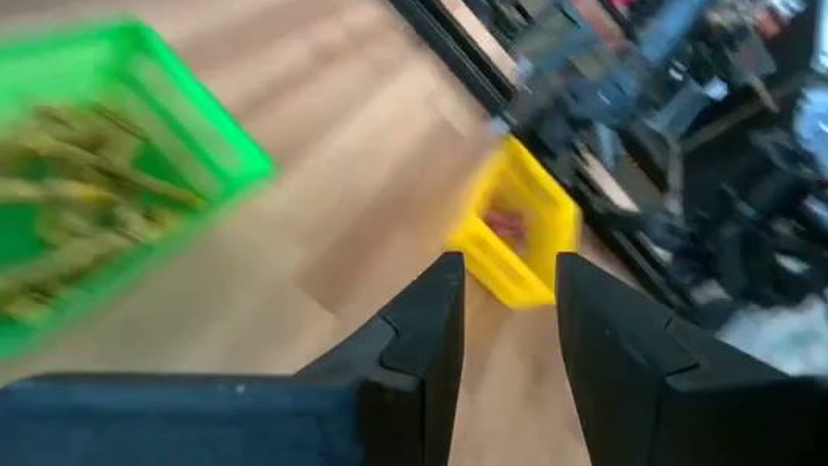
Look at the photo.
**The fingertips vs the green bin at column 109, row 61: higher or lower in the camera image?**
Lower.

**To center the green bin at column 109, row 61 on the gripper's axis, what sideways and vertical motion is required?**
Left: 8.1 in, up: 1.1 in.

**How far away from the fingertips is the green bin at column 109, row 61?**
10.9 in.

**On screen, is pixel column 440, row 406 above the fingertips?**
No.

